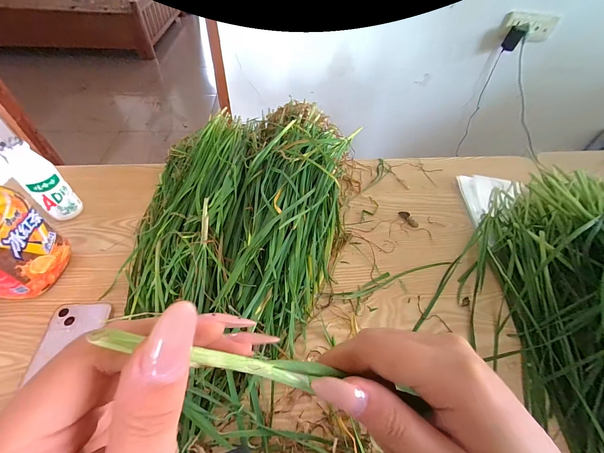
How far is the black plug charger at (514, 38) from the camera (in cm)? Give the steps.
Edge pixels: (525, 25), (506, 51)
True size ~ 11.1 cm
Apparent size = sqrt((525 - 506)**2 + (51 - 25)**2) = 32 px
Focal length ~ 270 px
Distance from the camera = focal length * true size / apparent size = 270 * 11.1 / 32 = 93.7 cm
